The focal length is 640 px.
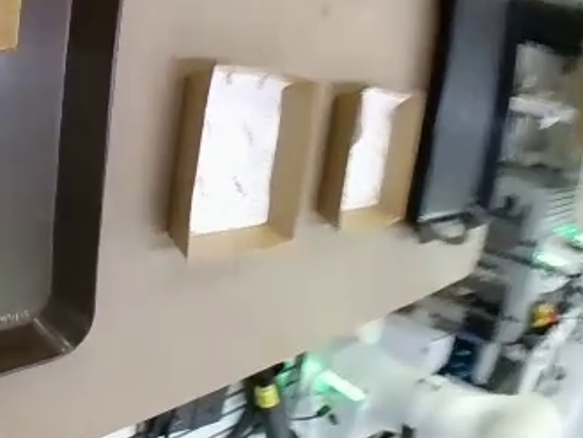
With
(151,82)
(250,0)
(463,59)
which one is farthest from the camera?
(463,59)

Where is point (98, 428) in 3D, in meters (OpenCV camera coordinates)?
(-0.151, 0.165, 0.472)

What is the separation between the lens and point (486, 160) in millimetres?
990

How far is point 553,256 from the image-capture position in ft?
8.243

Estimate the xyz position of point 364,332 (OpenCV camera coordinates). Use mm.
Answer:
(133, 200, 1136)

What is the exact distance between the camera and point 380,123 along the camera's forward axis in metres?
0.708

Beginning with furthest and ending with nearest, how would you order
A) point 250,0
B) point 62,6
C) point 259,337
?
point 259,337
point 250,0
point 62,6

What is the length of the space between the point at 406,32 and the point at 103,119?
1.503 ft

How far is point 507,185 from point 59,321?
2.418 m

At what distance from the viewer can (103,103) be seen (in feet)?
1.215

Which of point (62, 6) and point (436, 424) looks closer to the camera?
point (62, 6)

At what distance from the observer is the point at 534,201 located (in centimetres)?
245.8

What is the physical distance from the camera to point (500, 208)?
8.368ft

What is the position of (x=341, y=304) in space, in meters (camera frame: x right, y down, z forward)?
(0.060, 0.099, 0.755)

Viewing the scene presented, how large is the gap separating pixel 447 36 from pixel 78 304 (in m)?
0.561

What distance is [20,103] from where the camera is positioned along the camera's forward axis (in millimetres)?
347

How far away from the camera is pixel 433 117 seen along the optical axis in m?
0.772

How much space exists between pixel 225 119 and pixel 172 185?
66 mm

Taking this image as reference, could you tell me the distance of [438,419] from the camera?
0.964 m

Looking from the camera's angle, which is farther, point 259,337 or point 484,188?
point 484,188

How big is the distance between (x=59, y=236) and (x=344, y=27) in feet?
1.202

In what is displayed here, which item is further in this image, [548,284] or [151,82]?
[548,284]

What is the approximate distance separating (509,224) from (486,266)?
19.7cm
